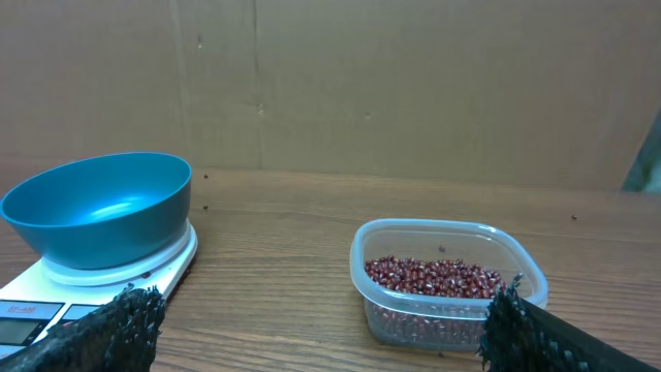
I need to move sideways to line up with the blue bowl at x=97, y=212, and the move is 27.8 cm left.
The white scale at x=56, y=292 is positioned to the gripper's left.
The remaining forward travel before the fingers are even with the blue bowl is 27.5 cm.
The approach-axis offset between the TCP and the white scale is 16.9 cm.
